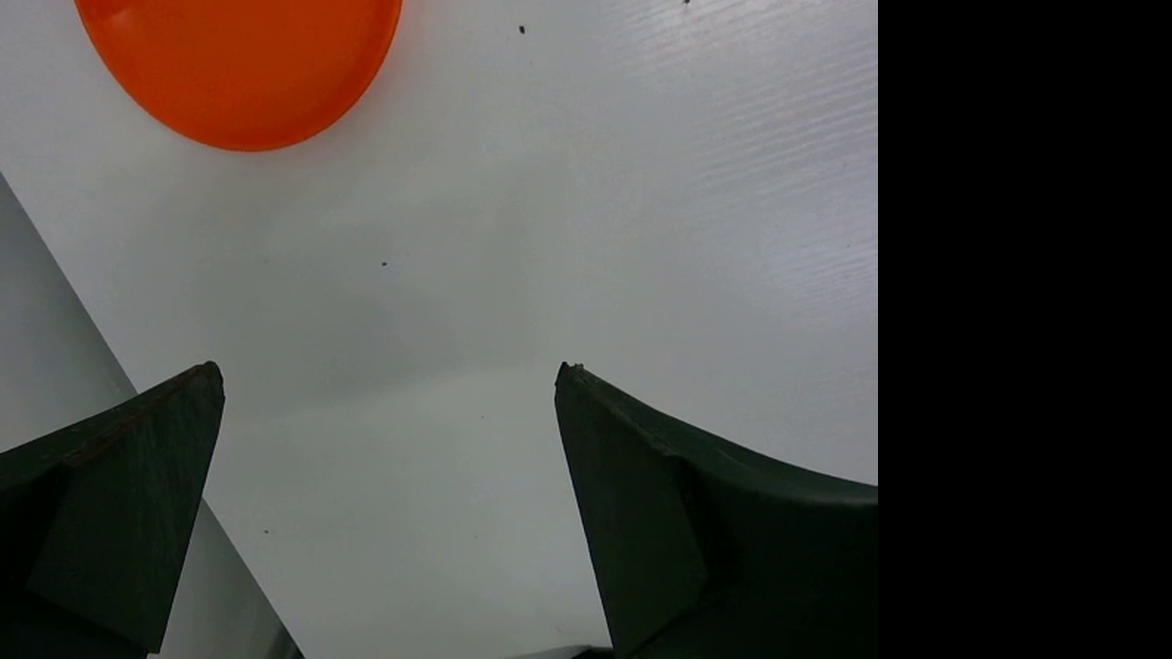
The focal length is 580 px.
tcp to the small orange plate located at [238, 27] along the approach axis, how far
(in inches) 6.9
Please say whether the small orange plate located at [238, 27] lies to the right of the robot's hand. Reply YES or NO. NO.
